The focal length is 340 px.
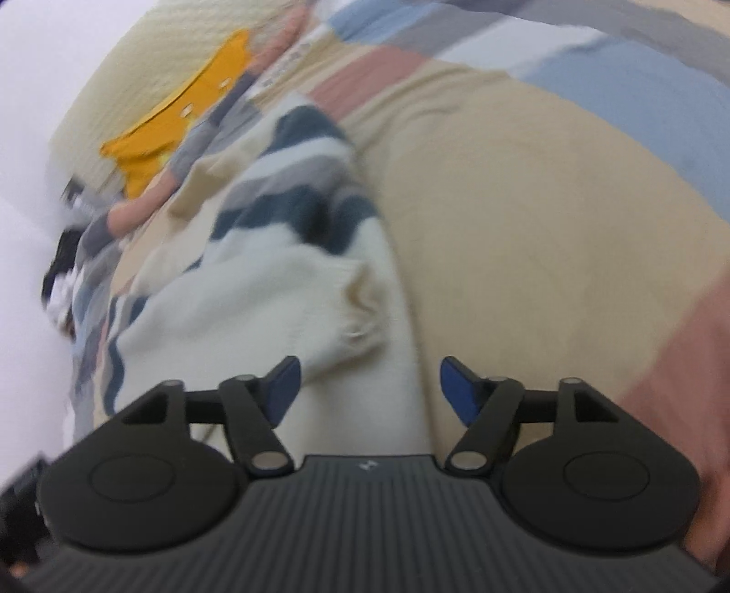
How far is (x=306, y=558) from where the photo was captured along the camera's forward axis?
33mm

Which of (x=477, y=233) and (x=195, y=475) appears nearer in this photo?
(x=195, y=475)

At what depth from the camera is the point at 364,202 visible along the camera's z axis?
0.242 meters

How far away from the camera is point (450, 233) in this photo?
0.219 m

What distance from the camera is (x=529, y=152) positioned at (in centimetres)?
21.7

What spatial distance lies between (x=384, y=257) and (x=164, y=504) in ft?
0.601

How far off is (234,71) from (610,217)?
1.029m

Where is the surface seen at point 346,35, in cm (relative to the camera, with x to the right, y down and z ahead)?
(-5.0, -52.3, 57.7)

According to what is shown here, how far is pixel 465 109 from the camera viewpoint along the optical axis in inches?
11.09

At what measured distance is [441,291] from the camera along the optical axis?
20.0 cm

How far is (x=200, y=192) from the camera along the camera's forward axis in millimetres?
476

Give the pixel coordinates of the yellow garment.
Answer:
[183, 119]

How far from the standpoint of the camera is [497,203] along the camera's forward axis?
0.210 meters

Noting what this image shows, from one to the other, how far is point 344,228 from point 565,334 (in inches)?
6.30

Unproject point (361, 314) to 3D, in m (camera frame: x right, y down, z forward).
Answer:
(-0.005, 0.016, 0.179)

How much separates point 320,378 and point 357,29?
27.73 inches

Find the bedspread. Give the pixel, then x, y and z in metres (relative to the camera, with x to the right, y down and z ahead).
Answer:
(525,219), at (0.097, -0.040, 0.194)

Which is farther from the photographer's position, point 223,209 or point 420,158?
point 223,209

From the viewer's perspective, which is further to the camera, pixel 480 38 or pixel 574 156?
pixel 480 38
